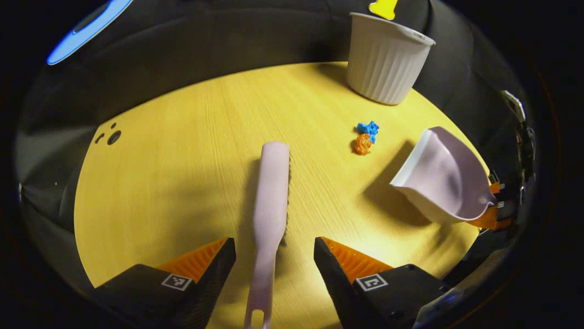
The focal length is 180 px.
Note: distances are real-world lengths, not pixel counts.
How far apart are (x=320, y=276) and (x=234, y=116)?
1.063 feet

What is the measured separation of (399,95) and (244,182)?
1.355 ft

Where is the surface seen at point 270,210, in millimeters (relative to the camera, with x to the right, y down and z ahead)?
(-20, 50, 160)

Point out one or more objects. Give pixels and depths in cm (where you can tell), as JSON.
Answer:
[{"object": "dustpan", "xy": [440, 175]}, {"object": "pale lilac broom", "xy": [272, 203], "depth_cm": 16.4}, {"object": "white ribbed garbage bin", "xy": [386, 61], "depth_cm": 26.7}, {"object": "scraps", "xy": [365, 137], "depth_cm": 27.3}, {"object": "yellow tabletop", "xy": [184, 170], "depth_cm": 23.3}]

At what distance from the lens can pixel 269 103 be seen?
328 millimetres

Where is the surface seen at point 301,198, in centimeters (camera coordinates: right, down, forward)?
(1.3, 5.1, 23.0)

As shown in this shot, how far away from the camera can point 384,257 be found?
0.188m

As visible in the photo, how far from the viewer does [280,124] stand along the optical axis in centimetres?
29.6

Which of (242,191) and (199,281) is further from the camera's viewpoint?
(242,191)

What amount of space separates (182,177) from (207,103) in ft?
0.636

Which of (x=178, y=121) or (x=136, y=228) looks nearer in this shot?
(x=136, y=228)

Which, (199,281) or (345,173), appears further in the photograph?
(345,173)

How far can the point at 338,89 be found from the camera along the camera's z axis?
1.246ft

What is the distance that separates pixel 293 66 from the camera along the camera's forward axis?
16.94 inches

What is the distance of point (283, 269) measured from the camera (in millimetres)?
177

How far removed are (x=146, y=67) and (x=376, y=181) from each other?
20.66 inches

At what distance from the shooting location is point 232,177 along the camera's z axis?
0.235 meters

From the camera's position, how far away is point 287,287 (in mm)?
164
